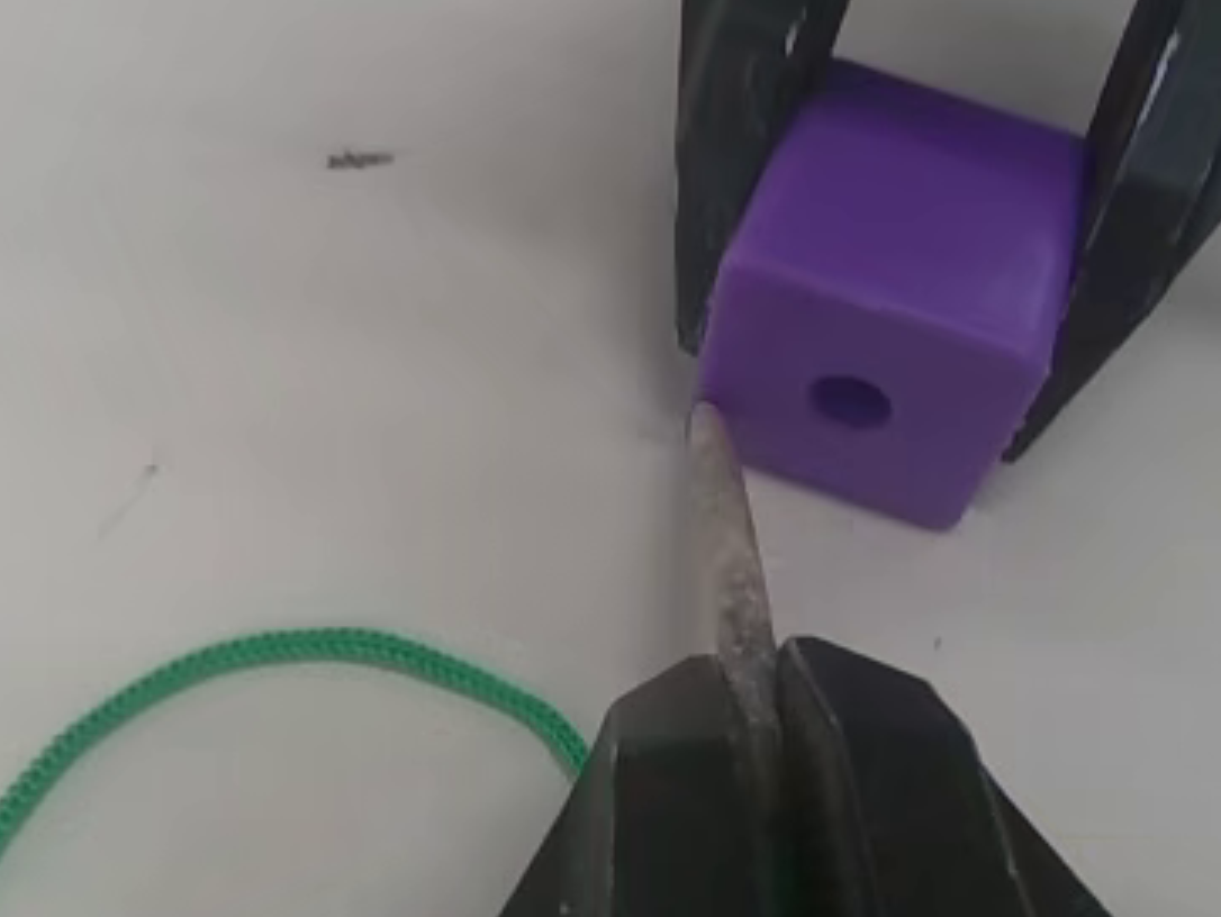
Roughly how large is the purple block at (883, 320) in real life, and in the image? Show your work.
Actual size ≈ 4.2 cm
Endpoints: (827, 490), (957, 100)
Size in pixels = √((957 − 827)² + (490 − 100)²) = 411 px
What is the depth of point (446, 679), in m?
0.126
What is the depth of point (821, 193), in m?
0.128
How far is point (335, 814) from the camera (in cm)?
11.9
